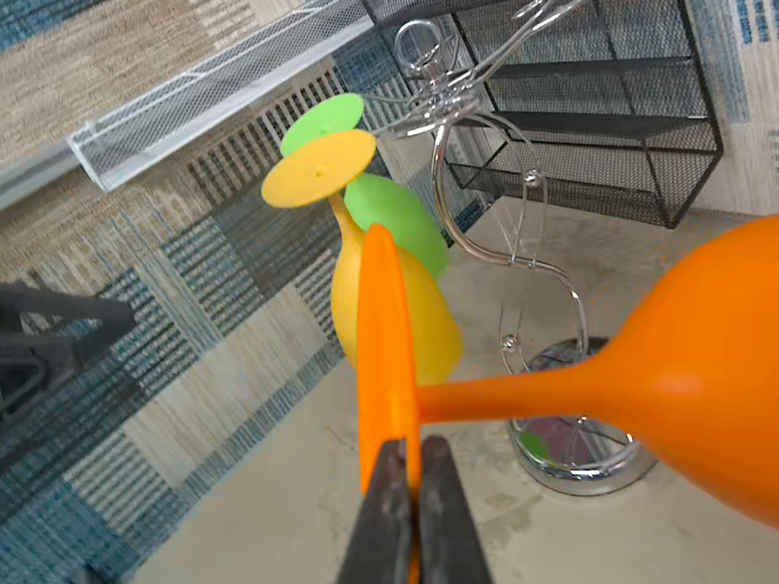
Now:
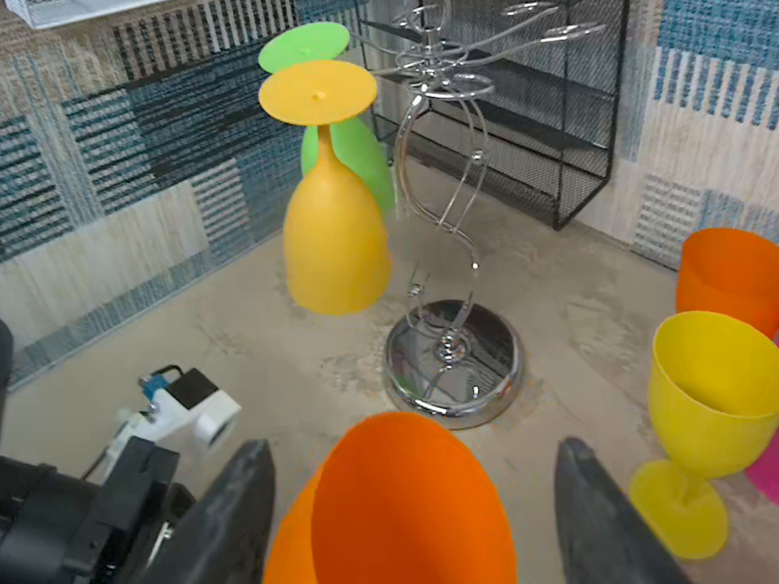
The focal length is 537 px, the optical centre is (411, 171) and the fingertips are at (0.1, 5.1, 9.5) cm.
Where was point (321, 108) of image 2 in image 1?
[323, 182]
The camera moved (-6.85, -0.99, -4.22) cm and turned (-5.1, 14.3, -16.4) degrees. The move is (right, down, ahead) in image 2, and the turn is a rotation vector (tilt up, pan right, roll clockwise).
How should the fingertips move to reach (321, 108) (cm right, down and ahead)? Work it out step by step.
Match in image 1: (323, 182)
Lens distortion: small
Without the rotation = (323, 182) rotated by (5.1, -14.3, 16.4) degrees = (185, 86)
Disparity in x = 185 - 321 = -136 px
Pixels from centre = 185 - 411 = -226 px
Depth = (focal length × move right - pixels from centre × move ahead) / disparity = (537 × (-6.85) - (-226) × (-4.22)) / (-136) = (-3678.45 - 953.72) / (-136) = -4632.17 / (-136) = 34.1 cm
Right of the camera ≈ -5.7 cm
Down from the camera ≈ -3.7 cm
Offset = (right, down, depth) - fingertips = (-5.7, -3.7, 34.1) - (0.1, 5.1, 9.5) = (-5.8, -8.8, 24.6) cm
Between the fingers? no
